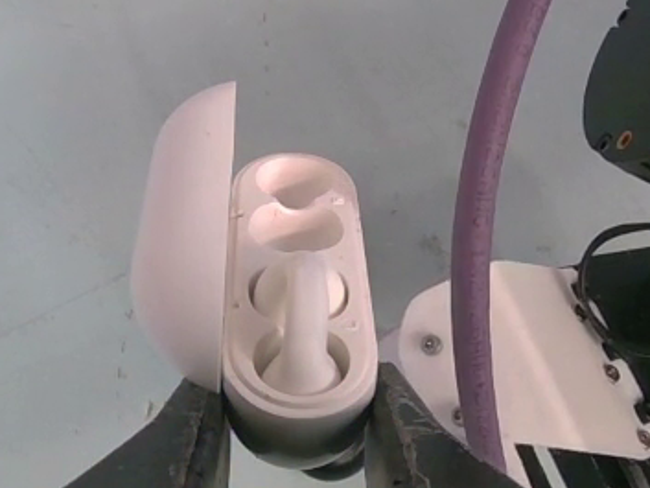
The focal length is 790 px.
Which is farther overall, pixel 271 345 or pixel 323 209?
pixel 323 209

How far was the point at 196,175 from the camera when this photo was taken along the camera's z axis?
128mm

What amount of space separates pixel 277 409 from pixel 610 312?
6.06 inches

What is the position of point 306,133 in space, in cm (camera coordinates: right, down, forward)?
(-0.9, -5.5, 40.3)

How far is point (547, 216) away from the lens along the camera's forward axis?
15.66 inches

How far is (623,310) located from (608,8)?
0.276m

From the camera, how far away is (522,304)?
0.215 metres

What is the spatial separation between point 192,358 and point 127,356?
24.5cm

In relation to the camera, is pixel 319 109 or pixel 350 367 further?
pixel 319 109

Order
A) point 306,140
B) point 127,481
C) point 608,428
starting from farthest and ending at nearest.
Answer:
point 306,140 → point 608,428 → point 127,481

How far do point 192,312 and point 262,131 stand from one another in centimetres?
29.3

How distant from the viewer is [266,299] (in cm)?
12.8

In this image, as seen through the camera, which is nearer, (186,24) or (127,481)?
(127,481)

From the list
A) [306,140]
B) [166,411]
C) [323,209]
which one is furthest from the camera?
[306,140]

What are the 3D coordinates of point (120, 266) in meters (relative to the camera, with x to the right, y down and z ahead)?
(-0.094, 0.011, 0.365)

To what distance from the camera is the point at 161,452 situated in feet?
0.316

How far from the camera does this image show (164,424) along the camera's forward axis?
10.7cm

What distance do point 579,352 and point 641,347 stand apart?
2.4 centimetres

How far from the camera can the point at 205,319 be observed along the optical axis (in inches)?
4.55

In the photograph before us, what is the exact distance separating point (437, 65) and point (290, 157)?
293 millimetres

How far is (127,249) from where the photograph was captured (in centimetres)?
36.8

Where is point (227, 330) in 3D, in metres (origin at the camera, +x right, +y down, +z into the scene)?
(-0.015, 0.014, 0.122)

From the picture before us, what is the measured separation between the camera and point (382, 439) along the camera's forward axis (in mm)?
107
